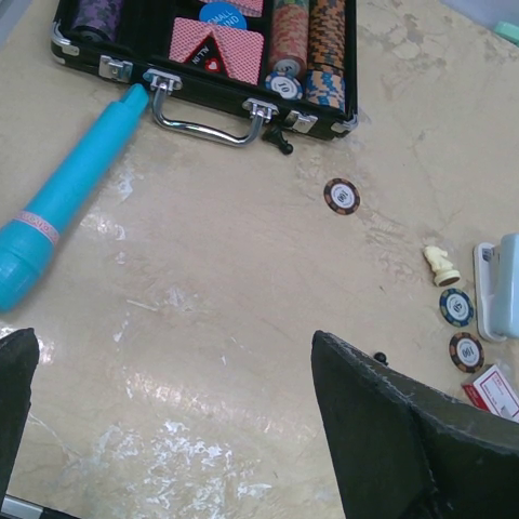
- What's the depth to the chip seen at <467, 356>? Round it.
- 45 centimetres
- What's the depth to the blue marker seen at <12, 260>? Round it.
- 32 centimetres
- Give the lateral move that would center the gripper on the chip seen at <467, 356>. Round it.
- right by 27 centimetres
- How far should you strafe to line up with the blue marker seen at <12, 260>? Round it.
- left by 12 centimetres
